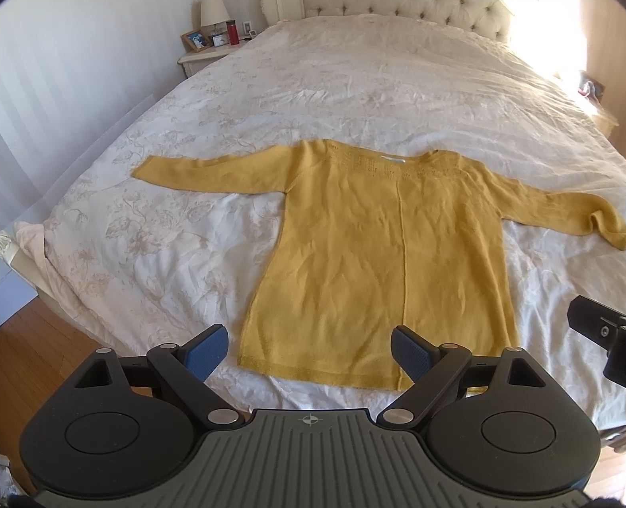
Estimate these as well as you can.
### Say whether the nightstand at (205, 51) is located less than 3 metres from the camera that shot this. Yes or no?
yes

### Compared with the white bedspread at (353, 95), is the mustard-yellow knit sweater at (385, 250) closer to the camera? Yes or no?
yes

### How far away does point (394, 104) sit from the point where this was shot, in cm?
76

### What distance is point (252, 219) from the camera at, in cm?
51

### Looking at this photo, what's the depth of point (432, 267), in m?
0.43

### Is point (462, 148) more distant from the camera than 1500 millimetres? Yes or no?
no

